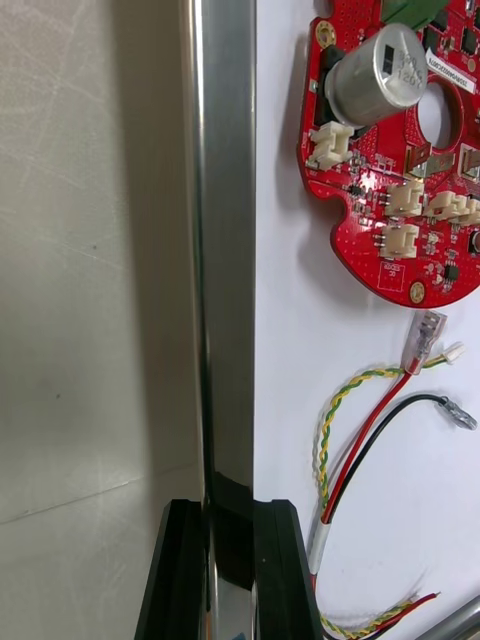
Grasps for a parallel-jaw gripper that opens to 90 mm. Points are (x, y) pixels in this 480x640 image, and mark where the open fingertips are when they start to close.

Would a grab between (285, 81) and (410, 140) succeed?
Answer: Yes

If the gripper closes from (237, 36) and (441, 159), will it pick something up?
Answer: Yes

